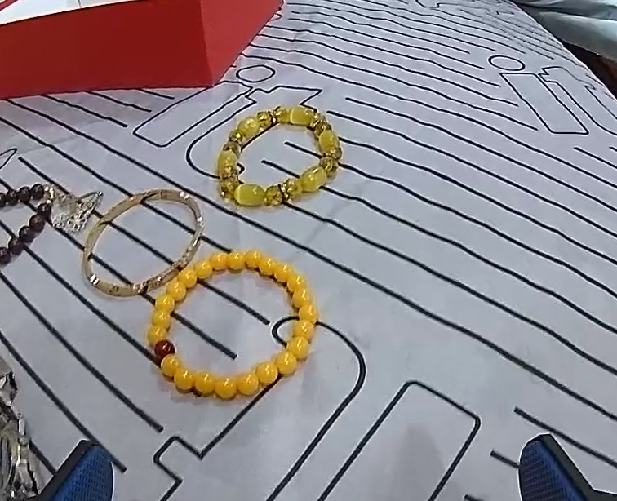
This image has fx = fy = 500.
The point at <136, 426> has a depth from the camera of 15.6 centimeters.
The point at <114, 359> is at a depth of 17.6 centimeters.
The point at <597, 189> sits 23.0 centimeters from the camera.
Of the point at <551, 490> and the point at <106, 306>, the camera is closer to the point at <551, 490>.
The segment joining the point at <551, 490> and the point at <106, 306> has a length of 17.2 centimeters.
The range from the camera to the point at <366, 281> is 19.6 centimeters.
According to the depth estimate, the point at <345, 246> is 20.9 centimeters from the camera.
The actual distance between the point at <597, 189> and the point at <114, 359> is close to 23.9 centimeters.
